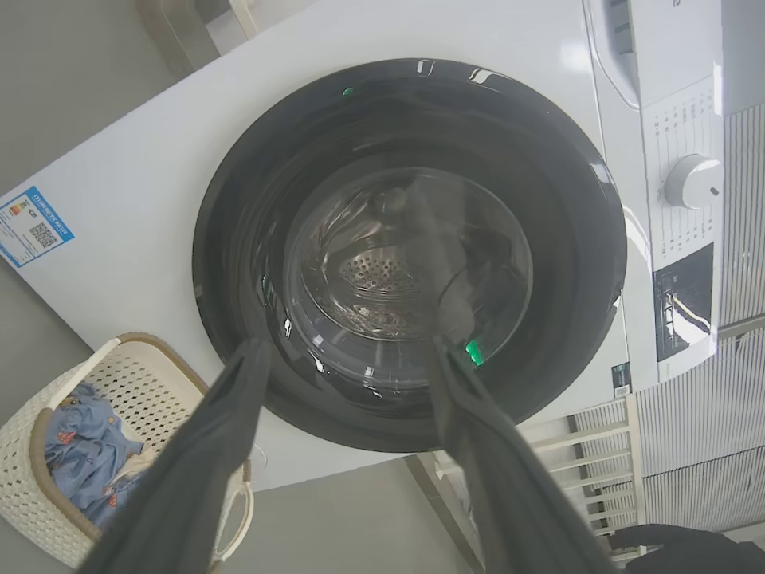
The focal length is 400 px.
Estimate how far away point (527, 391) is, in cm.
49.7
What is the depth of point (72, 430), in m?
0.412
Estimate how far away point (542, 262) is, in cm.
44.3
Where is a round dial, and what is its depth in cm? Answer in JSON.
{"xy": [692, 182], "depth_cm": 40.2}
